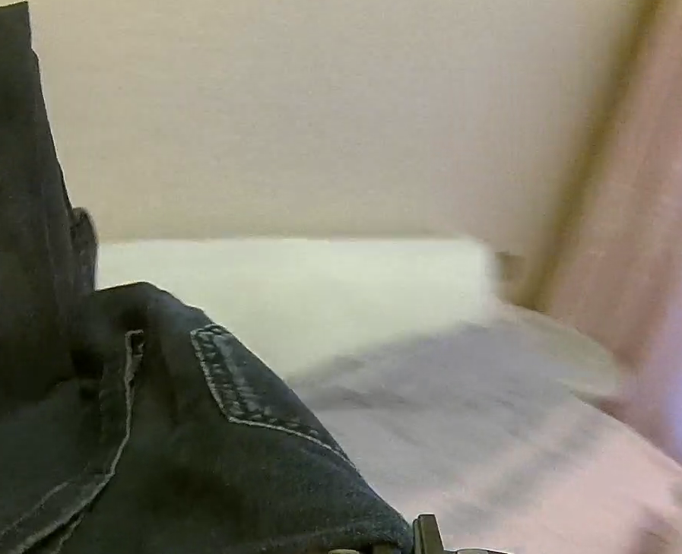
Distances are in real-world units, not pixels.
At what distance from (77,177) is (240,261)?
286 millimetres

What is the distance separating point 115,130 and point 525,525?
0.807m

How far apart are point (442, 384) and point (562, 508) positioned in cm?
31.5

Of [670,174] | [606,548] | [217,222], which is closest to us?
[606,548]

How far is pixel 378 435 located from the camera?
2.749 feet

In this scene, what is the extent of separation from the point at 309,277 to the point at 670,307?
3.575ft

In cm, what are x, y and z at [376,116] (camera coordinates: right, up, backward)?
(6.1, 30.0, -103.8)

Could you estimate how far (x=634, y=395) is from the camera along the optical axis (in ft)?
4.973

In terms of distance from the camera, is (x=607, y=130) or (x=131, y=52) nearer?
(x=131, y=52)

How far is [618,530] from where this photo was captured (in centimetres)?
72.8

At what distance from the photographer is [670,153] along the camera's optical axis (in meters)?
1.383

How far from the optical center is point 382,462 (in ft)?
2.564

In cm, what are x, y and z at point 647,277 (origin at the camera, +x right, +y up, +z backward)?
(87.0, 2.9, -148.1)

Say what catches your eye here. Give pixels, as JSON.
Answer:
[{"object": "grey band", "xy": [427, 383]}]

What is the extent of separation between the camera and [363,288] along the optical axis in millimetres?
1055

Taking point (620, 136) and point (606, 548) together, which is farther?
point (620, 136)

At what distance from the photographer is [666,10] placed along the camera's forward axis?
1350mm

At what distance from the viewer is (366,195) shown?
1.114 m
